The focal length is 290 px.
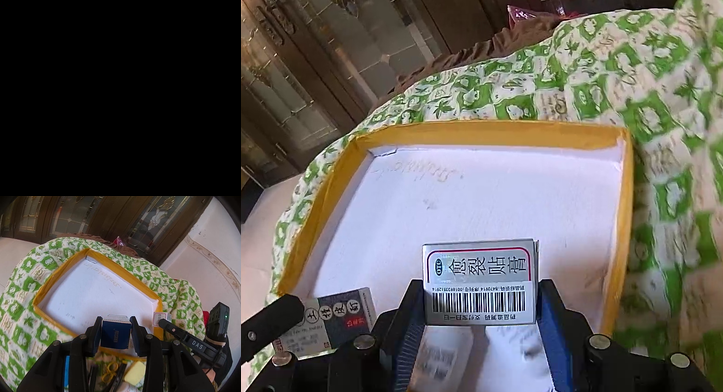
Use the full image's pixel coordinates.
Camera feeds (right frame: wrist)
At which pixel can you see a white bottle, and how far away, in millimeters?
(441, 359), 163 millimeters

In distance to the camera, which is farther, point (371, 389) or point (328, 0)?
point (328, 0)

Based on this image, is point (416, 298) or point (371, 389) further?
point (416, 298)

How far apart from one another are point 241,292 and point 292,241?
1807mm

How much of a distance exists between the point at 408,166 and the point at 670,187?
0.269m

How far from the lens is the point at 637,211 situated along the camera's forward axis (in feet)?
0.655

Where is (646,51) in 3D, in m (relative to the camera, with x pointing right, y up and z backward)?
(0.166, 0.149, -0.227)

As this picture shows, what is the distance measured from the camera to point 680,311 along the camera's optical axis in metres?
0.123

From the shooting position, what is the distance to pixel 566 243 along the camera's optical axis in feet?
0.679

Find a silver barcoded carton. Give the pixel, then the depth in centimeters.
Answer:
(480, 282), 10.8 centimeters

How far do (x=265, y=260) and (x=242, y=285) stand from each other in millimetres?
345

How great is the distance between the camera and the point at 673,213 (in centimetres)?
18.4

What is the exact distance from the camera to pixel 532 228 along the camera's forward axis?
0.224 metres

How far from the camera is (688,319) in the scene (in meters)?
0.112

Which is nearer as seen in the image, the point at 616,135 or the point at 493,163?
the point at 616,135

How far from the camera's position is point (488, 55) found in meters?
0.512

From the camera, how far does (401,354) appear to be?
0.242 ft

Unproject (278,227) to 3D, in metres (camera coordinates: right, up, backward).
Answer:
(-0.298, -0.040, -0.338)

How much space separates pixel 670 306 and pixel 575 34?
0.316 meters
